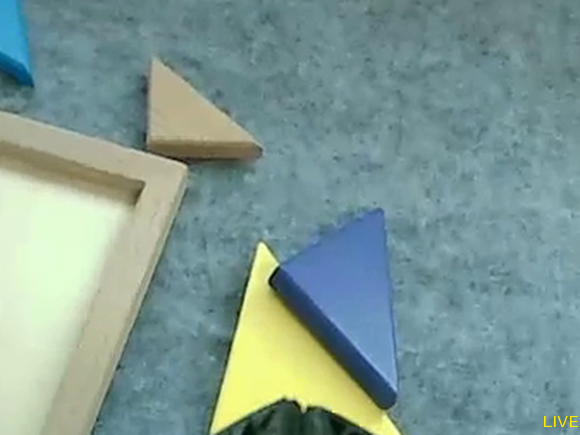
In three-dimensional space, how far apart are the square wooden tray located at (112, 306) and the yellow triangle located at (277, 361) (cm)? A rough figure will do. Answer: approximately 5cm
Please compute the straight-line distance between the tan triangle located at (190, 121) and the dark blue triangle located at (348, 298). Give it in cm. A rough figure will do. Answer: approximately 7cm
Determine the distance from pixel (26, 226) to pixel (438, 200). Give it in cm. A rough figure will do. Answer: approximately 12cm
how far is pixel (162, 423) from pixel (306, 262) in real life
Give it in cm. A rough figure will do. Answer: approximately 6cm
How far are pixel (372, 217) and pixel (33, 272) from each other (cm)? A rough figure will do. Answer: approximately 10cm
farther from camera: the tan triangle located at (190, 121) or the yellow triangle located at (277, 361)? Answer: the tan triangle
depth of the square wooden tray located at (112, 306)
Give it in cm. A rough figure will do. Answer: approximately 21cm
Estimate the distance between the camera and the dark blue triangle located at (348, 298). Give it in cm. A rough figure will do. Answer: approximately 21cm
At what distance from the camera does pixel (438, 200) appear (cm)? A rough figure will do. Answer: approximately 25cm
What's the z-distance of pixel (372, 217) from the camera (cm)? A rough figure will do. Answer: approximately 23cm
